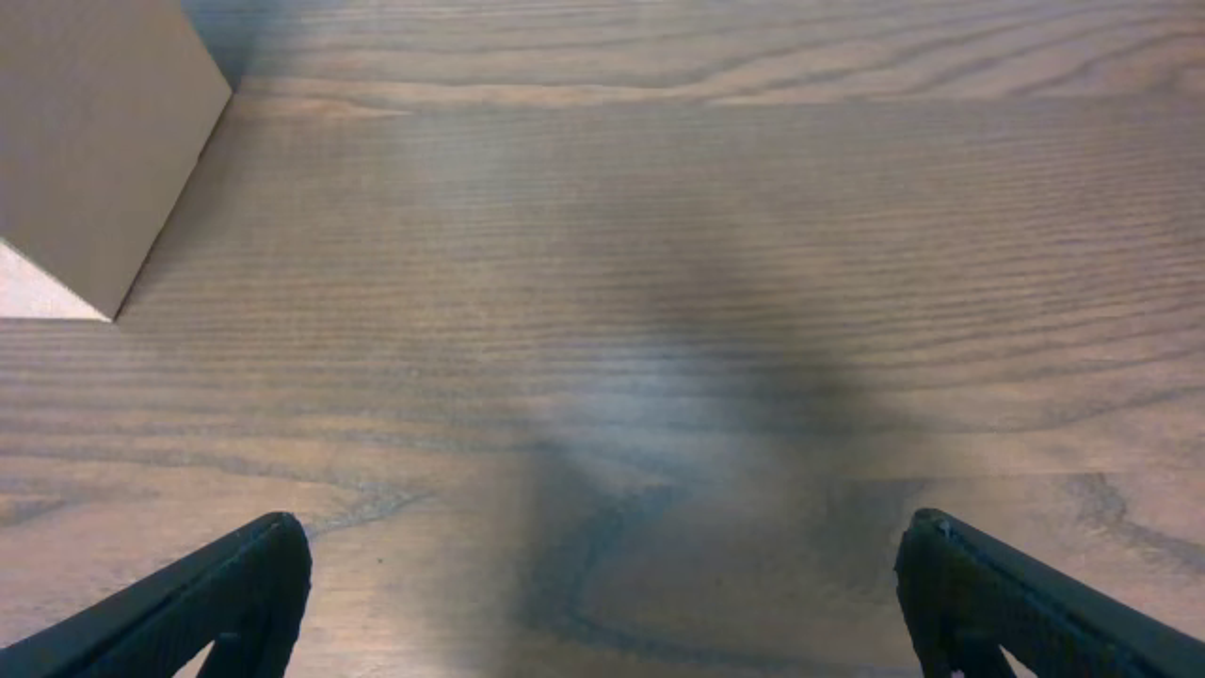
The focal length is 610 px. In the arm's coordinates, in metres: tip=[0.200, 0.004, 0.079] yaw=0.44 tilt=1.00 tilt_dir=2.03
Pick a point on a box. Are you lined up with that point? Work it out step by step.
Box: pixel (115, 91)
Spot straight below the gripper: (605, 633)
Error right in the image ≈ -0.178 m
Error up in the image ≈ 0.171 m
Image right, in the arm's axes = (cos(yaw), sin(yaw)) = (cos(0.44), sin(0.44)) = (0.905, 0.426)
Image up, in the arm's axes = (-sin(yaw), cos(yaw)) = (-0.426, 0.905)
Move = error right × image right + error up × image up = -0.178 × (0.905, 0.426) + 0.171 × (-0.426, 0.905) = (-0.234, 0.079) m
Target = tip + move = (0.200, 0.004) + (-0.234, 0.079) = (-0.034, 0.083) m
Length of the move = √((-0.234)² + 0.079²) = 0.247 m
Lined up (within 0.02 m)? 0.247 ≥ 0.02, so no
